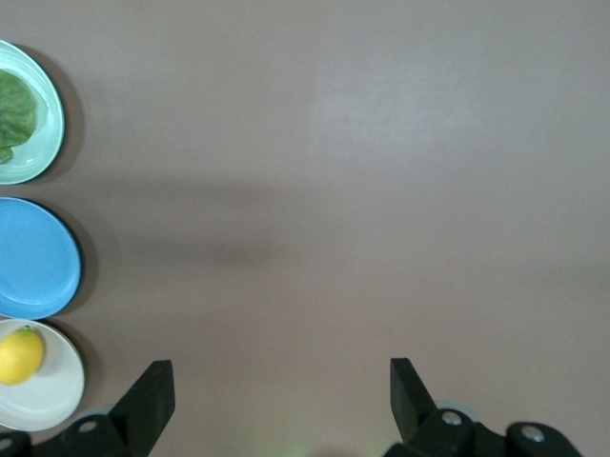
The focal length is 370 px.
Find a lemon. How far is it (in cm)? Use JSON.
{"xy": [19, 354], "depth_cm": 56.6}
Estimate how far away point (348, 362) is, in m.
0.603
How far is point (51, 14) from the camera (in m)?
0.505
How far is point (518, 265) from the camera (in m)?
0.559
